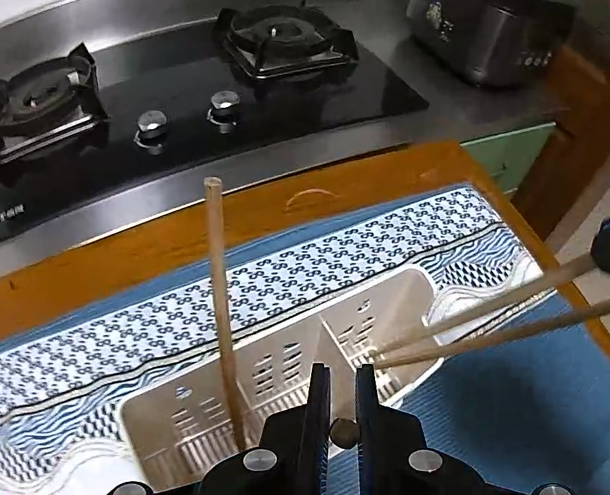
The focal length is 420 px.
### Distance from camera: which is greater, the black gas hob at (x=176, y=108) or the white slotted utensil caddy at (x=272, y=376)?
black gas hob

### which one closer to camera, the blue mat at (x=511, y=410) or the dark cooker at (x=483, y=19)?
blue mat

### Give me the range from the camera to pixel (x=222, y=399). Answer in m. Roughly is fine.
0.24

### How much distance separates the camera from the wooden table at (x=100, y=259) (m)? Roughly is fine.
0.41

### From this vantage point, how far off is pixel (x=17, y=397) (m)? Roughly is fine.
0.30

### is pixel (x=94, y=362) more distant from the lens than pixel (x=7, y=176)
no

